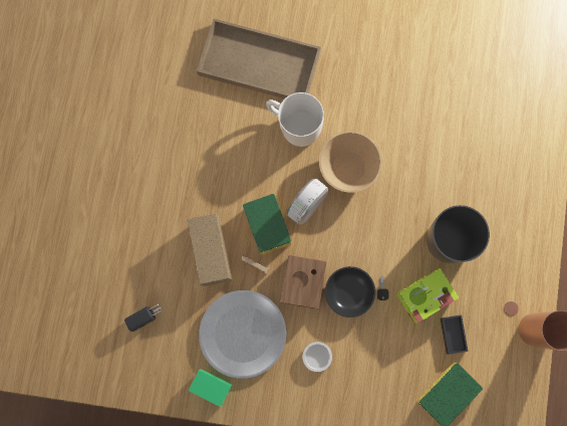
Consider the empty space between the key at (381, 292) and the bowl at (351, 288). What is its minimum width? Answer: 1.6 centimeters
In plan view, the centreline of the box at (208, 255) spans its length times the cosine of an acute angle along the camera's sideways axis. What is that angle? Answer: 78°
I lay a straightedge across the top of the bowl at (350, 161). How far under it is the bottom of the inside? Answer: 4.3 centimeters
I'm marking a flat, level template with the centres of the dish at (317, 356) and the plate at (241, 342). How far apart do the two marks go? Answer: 14.1 centimeters
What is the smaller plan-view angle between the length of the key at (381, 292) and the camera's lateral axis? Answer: 90°
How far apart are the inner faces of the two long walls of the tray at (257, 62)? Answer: 10.2 centimeters
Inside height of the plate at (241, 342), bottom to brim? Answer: 0.9 centimeters
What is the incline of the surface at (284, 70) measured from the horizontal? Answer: 0°
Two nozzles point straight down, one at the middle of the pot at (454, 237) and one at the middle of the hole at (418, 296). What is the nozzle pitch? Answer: 12.8 centimeters
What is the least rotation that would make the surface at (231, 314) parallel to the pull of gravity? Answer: 89°
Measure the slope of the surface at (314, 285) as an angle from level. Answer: 0°
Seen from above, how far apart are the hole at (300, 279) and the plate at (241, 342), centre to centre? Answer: 14.2 centimeters
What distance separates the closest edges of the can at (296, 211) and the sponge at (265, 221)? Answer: 0.9 centimeters
